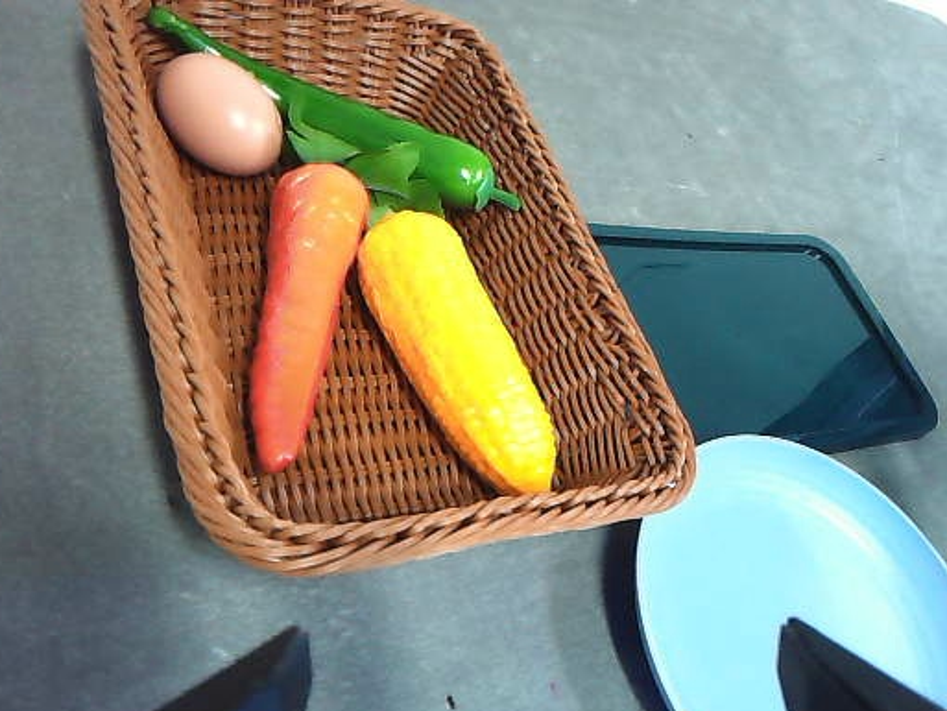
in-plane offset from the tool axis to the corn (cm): left: 4.9 / up: 0.7
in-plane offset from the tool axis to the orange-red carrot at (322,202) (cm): left: 9.4 / up: 4.3
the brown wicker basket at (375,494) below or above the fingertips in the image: above
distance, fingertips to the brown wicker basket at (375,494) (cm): 22.1
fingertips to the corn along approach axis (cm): 23.5
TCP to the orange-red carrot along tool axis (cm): 25.5
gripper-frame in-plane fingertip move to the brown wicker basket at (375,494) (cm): left: 6.9 / down: 6.4
